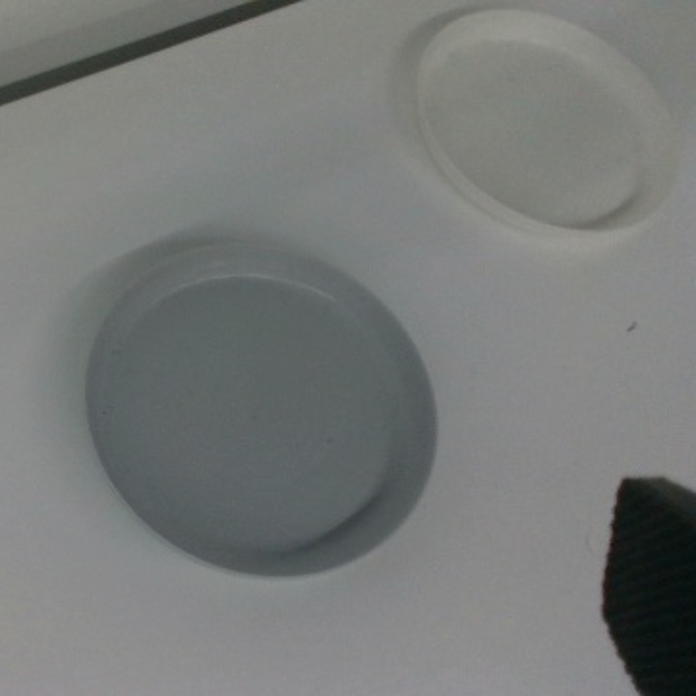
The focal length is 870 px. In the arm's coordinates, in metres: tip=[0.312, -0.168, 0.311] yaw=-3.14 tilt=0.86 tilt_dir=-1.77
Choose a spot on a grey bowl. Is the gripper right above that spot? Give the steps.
Grey bowl: pixel (260, 420)
Where the gripper would land: below the picture
Gap right in the picture ≈ 0.078 m
Gap up in the picture ≈ 0.140 m
Picture right, in the arm's axes = (cos(yaw), sin(yaw)) = (cos(-3.14), sin(-3.14)) = (-1.000, -0.002)
Picture up, in the arm's axes = (-sin(yaw), cos(yaw)) = (0.002, -1.000)
Move = gap right × picture right + gap up × picture up = 0.078 × (-1.000, -0.002) + 0.140 × (0.002, -1.000) = (-0.078, -0.140) m
New position = tip + move = (0.312, -0.168) + (-0.078, -0.140) = (0.234, -0.308) m
Length of the move = √((-0.078)² + (-0.140)²) = 0.160 m
Lined up (within 0.02 m)? 0.160 ≥ 0.02, so no
